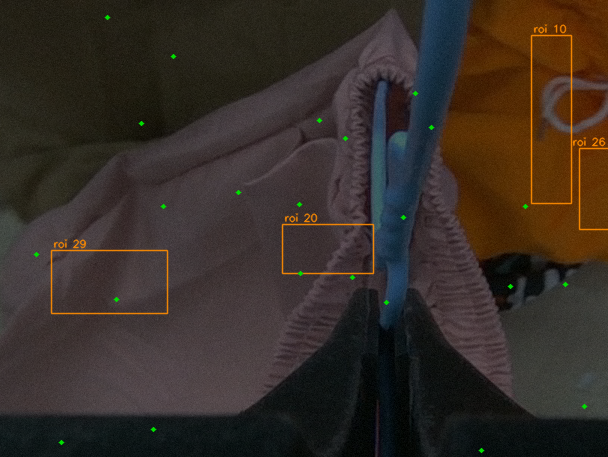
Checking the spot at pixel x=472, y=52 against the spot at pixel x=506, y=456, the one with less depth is the spot at pixel x=506, y=456.
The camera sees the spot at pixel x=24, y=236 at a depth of 48 cm.
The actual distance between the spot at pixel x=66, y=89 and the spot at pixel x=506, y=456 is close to 46 cm.
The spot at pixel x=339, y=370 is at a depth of 9 cm.
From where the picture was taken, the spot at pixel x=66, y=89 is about 45 cm away.
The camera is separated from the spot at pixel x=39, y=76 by 43 cm.
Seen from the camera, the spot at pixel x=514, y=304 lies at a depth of 47 cm.
